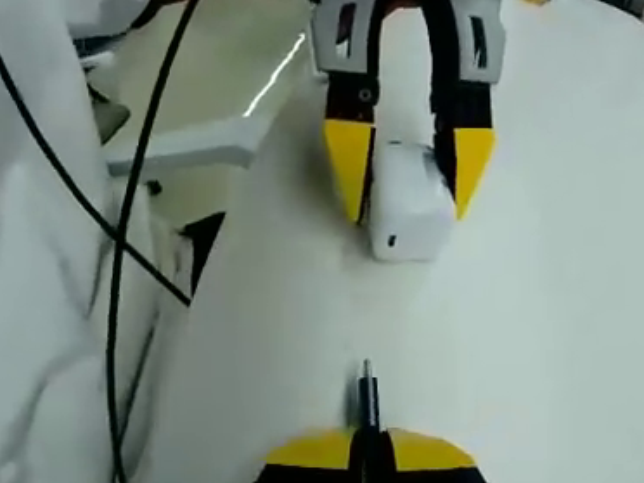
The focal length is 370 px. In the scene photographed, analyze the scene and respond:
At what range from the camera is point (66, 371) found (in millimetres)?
190

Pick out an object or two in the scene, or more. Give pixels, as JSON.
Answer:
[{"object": "cable plug", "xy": [367, 392]}]

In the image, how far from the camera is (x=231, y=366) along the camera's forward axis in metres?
0.144

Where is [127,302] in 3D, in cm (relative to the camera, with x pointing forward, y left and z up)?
(25.5, 15.4, -4.3)

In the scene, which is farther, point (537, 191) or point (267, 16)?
point (267, 16)

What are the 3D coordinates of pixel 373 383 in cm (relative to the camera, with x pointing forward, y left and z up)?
(12.7, -1.8, -5.3)

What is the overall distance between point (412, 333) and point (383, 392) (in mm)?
29

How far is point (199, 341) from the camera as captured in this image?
0.152 metres

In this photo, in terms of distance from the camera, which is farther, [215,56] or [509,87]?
[215,56]

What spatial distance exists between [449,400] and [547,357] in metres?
0.052

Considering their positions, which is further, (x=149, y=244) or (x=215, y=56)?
(x=215, y=56)

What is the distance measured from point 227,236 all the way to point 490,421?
154 millimetres

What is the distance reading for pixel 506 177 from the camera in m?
0.210

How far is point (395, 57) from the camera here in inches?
13.04

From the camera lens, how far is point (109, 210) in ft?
0.901

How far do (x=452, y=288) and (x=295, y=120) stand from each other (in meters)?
0.167

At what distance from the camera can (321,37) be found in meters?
0.147

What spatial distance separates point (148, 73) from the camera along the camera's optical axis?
199.1 centimetres
